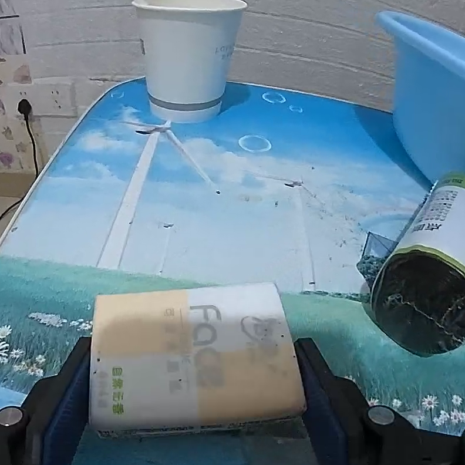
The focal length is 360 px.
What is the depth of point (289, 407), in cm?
9.0
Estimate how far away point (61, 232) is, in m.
0.17
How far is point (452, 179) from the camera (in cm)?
14.6
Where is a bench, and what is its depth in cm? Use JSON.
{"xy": [140, 218], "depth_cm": 17.3}
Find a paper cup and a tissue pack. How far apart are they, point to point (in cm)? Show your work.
Paper cup: pixel (189, 52), depth ≈ 19.4 cm
Tissue pack: pixel (192, 357), depth ≈ 9.7 cm
Gap across the image ≈ 14.9 cm
Depth gap = 19.4 - 9.7 = 9.7 cm
Total distance = sqrt(gap across the image^2 + depth gap^2) = sqrt(14.9^2 + 9.7^2) = 17.8 cm
